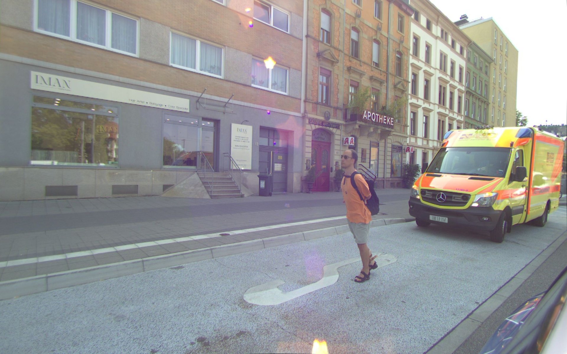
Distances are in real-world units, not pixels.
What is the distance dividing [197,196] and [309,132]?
8.38m

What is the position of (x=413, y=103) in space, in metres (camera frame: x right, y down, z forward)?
(12.12, -6.08, 26.47)

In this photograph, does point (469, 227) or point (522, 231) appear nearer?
point (469, 227)

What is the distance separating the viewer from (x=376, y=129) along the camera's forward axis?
21.5 meters

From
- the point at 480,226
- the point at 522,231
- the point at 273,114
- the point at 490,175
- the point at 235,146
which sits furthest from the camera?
the point at 273,114

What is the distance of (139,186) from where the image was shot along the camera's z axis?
38.9 ft

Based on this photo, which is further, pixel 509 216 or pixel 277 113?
pixel 277 113

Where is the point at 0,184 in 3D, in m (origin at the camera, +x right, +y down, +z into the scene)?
(-8.80, 0.32, 9.24)

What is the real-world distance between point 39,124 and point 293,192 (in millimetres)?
13205

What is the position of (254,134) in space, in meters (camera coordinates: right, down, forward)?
(-1.32, -1.96, 15.47)

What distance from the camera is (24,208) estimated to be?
804cm

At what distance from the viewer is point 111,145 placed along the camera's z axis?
12900 mm

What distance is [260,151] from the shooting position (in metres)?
16.4

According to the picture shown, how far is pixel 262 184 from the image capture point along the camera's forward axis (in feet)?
47.0

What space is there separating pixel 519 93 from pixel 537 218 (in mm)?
55866

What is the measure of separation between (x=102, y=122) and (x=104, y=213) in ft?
33.9

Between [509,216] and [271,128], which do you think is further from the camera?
[271,128]

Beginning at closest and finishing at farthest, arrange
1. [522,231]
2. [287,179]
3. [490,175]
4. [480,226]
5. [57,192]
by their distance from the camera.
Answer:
1. [480,226]
2. [490,175]
3. [522,231]
4. [57,192]
5. [287,179]

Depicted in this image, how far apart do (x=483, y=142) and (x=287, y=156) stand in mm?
11327

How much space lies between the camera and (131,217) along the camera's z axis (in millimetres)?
7333

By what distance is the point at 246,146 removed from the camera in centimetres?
1509

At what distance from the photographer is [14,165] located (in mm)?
9451

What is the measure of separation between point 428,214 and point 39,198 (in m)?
12.0
